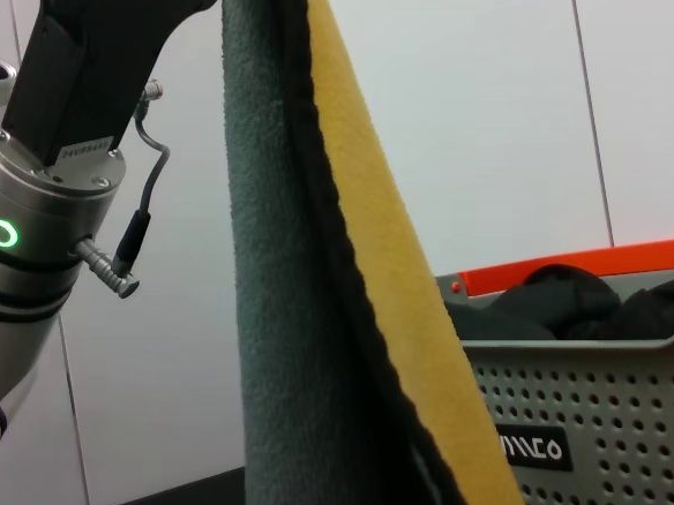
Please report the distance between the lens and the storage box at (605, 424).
About 33.3 centimeters.
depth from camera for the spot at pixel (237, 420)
Maybe 84.8 centimeters.
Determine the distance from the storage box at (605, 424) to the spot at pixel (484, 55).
It's about 51.4 centimeters.
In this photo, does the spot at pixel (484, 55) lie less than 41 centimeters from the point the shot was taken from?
Nope.
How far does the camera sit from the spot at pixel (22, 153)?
That's 28.3 centimeters.
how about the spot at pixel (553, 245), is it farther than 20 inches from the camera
Yep.
